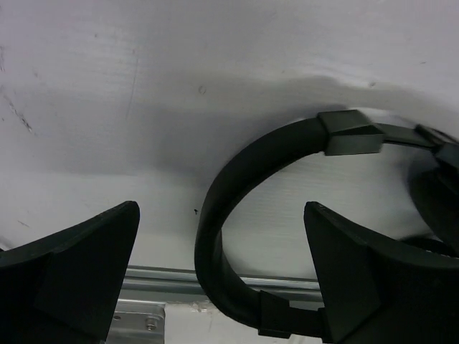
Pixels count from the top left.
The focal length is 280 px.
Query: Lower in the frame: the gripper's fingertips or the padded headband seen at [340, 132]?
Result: In the frame, the gripper's fingertips appear lower than the padded headband seen at [340, 132].
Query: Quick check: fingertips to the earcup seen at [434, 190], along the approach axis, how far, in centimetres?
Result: 0.9 centimetres forward.
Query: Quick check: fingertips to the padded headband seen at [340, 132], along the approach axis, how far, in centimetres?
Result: 0.6 centimetres forward.
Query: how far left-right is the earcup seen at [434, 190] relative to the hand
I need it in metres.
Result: It comes to 0.118 metres to the right.
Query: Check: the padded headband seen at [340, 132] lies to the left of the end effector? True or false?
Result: False
